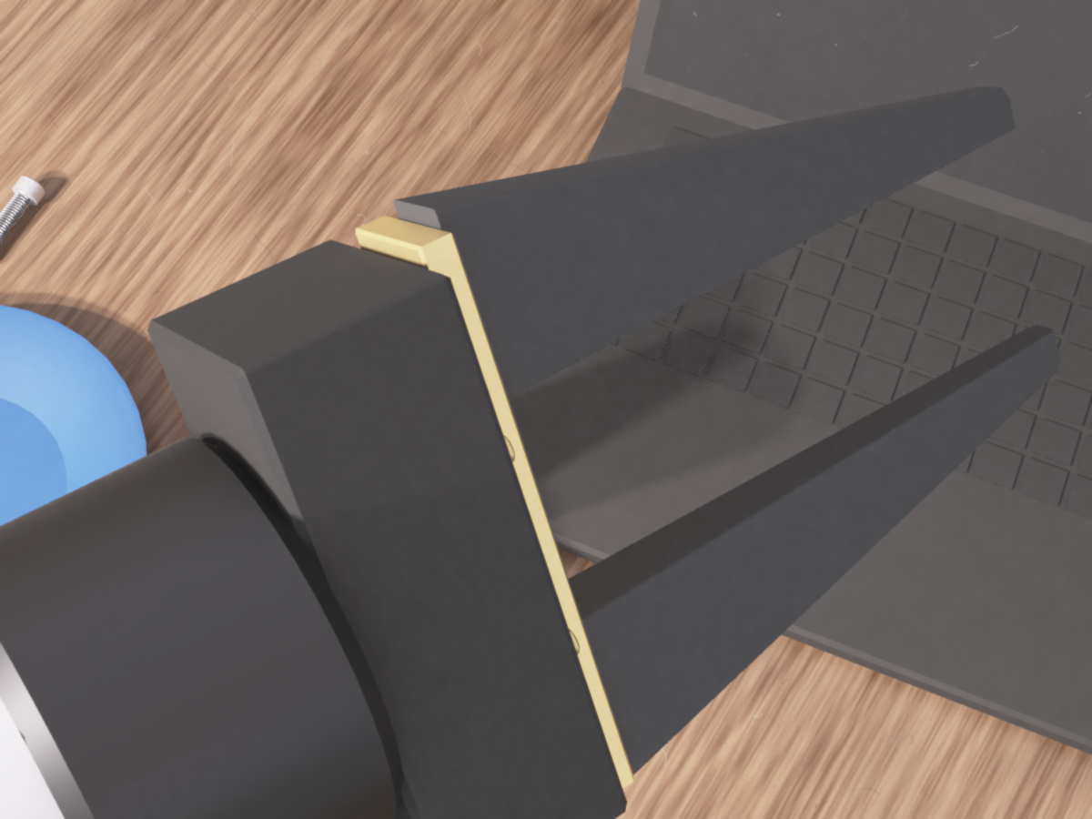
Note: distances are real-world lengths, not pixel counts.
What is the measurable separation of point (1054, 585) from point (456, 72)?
0.349 m

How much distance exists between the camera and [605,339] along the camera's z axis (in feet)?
0.869

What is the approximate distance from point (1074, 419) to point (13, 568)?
553mm

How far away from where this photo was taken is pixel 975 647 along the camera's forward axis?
0.658 m

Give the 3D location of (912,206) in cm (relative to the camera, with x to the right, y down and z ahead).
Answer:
(15.9, -8.8, 74.1)

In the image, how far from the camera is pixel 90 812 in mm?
211

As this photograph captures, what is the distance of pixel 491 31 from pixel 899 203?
206 mm

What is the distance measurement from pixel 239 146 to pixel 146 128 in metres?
0.044

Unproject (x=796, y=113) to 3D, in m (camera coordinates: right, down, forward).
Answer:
(0.110, -0.130, 0.745)

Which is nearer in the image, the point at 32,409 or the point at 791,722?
the point at 791,722

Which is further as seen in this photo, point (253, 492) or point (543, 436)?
point (543, 436)

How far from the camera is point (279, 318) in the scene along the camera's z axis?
9.33 inches

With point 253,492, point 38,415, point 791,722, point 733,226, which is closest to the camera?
point 253,492

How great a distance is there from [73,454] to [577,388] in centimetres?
20.8

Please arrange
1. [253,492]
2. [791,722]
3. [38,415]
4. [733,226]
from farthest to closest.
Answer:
[38,415]
[791,722]
[733,226]
[253,492]

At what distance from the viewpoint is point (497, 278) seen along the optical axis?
9.95 inches

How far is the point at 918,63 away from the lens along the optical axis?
71.2 cm

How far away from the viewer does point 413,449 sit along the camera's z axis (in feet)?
0.775

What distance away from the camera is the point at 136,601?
0.721 feet

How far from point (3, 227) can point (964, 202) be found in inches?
16.46

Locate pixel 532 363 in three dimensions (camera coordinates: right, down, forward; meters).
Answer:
(-0.002, -0.007, 0.259)

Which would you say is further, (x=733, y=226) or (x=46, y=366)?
(x=46, y=366)

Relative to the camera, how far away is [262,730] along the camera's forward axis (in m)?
0.220
